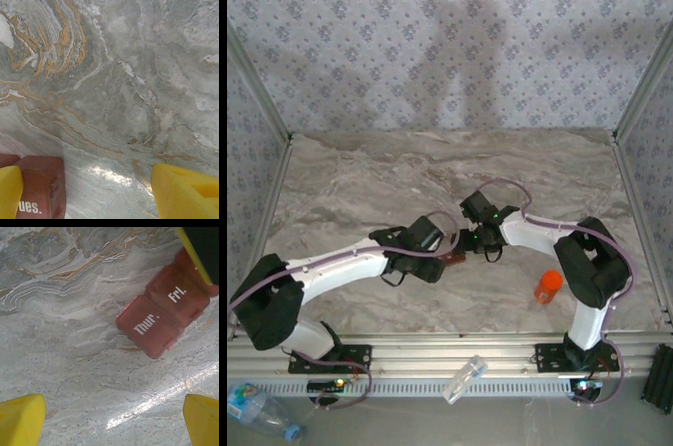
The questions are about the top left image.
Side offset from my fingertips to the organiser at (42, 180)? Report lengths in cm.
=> 2.1 centimeters to the left to line up with the organiser at (42, 180).
